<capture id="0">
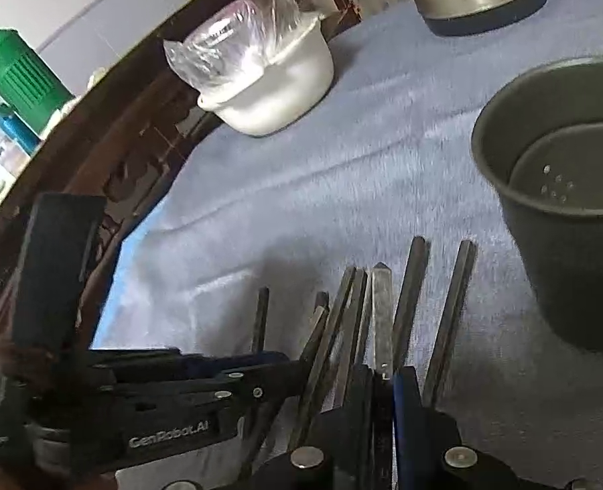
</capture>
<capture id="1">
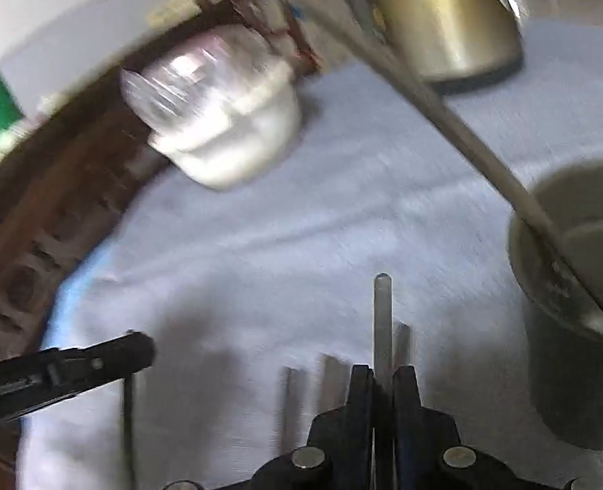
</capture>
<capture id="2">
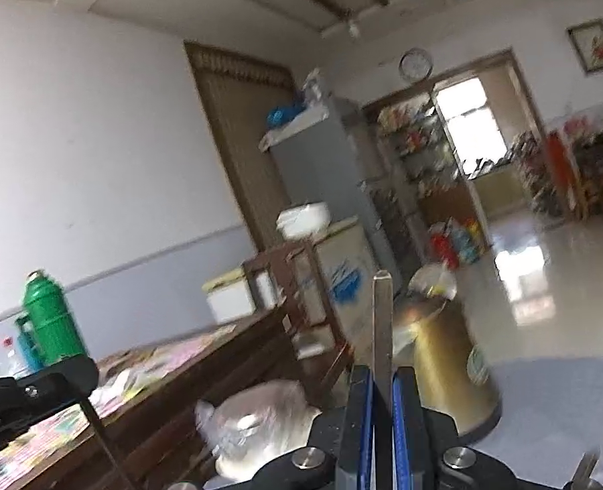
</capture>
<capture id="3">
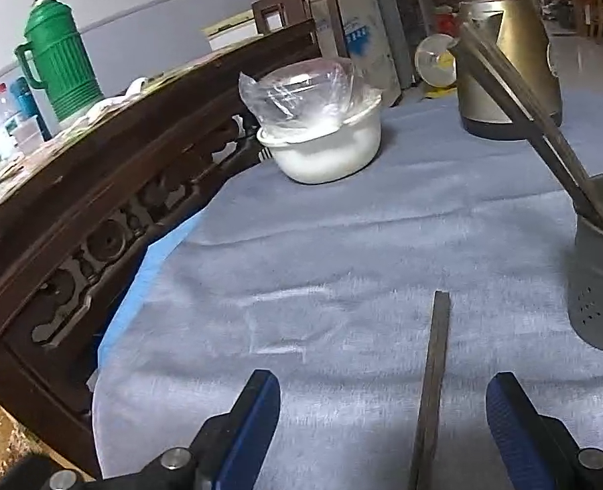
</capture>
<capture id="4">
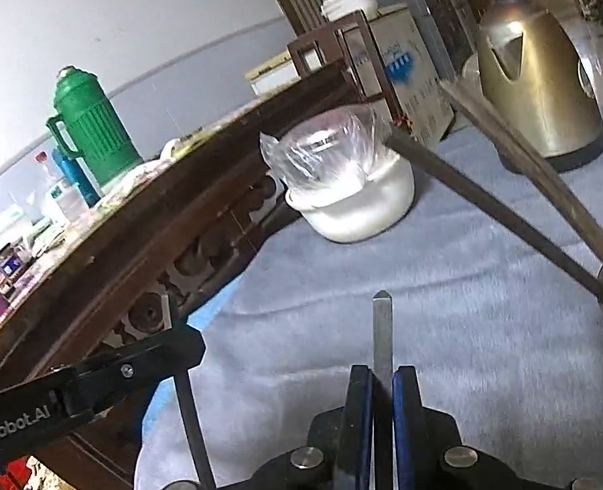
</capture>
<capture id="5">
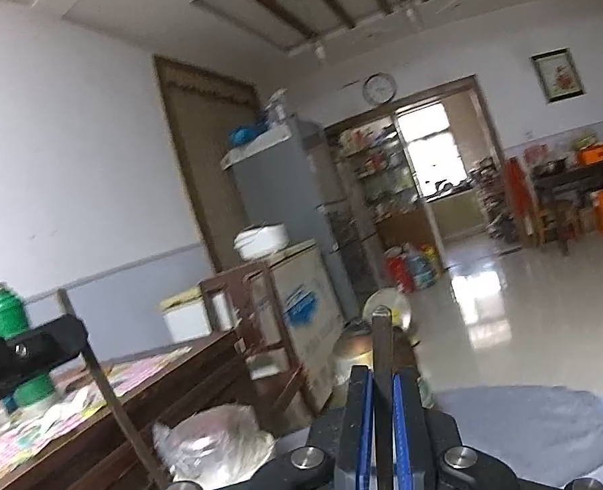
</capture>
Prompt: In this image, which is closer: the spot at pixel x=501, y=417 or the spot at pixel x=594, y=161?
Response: The spot at pixel x=501, y=417

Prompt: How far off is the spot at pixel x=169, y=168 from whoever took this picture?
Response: 2643 mm

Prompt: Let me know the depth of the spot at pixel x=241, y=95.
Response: 3882 mm

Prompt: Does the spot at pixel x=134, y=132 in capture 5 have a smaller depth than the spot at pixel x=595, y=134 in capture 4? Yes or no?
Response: No

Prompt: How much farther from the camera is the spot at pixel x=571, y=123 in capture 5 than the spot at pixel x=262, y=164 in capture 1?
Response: 3201 mm

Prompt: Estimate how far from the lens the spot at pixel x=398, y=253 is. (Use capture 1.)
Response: 269 mm

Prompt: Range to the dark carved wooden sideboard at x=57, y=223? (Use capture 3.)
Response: 469 mm

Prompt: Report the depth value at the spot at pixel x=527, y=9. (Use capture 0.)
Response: 338 mm

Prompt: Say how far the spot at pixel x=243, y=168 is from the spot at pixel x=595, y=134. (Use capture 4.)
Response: 552 mm

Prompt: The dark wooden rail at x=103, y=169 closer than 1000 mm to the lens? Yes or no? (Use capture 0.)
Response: Yes

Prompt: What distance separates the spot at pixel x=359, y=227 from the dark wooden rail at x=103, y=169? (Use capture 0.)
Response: 438 mm

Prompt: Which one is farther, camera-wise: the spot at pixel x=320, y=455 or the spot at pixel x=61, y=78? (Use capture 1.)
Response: The spot at pixel x=61, y=78

